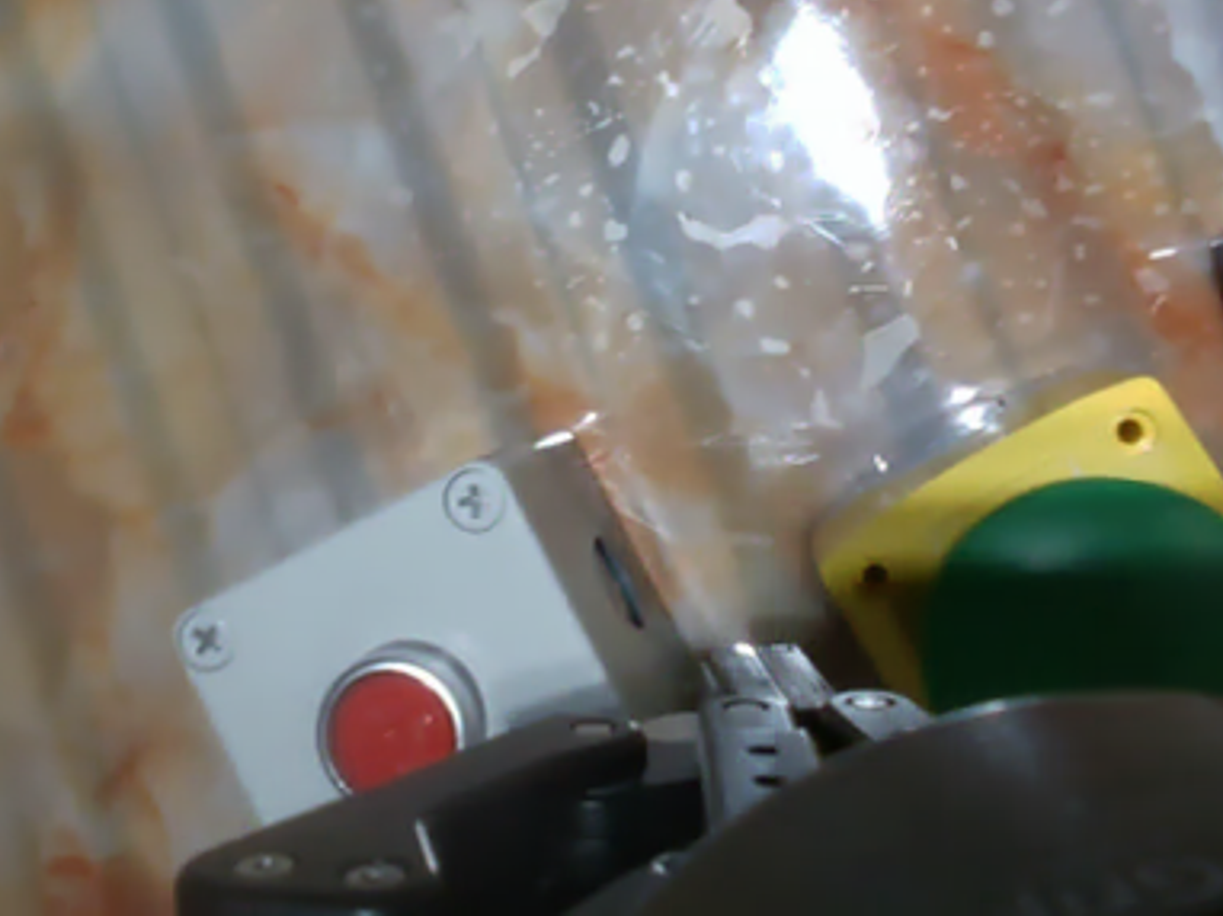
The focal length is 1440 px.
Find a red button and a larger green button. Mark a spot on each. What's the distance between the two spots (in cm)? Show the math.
Red button: pixel (388, 728), depth ≈ 25.6 cm
Larger green button: pixel (1109, 590), depth ≈ 24.1 cm
Gap across the image ≈ 12.4 cm
Depth gap = 25.6 - 24.1 = 1.5 cm
Distance = √(gap across the image² + depth gap²) = √(12.4² + 1.5²) = 12.5 cm
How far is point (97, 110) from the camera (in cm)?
37.1
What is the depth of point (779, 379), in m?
0.338
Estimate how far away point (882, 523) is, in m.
0.270
